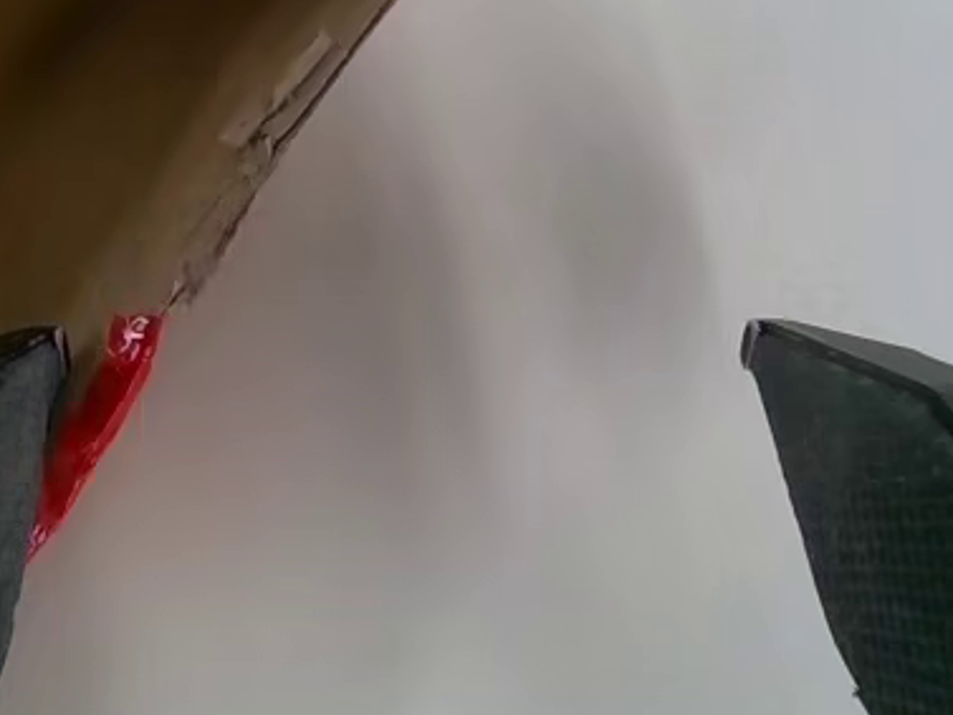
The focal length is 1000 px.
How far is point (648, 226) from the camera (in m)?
0.14
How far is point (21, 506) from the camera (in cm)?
8.7
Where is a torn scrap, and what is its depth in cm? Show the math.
Location: (102, 408)
Edges: (31, 543), (149, 314)
Size in pixels = sqrt((149 - 31)^2 + (543 - 314)^2) = 258 px
Actual size ≈ 2.5 cm
Distance = focal length * actual size / size in pixels = 1000 * 2.5 / 258 = 9.7 cm
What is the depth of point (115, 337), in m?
0.10
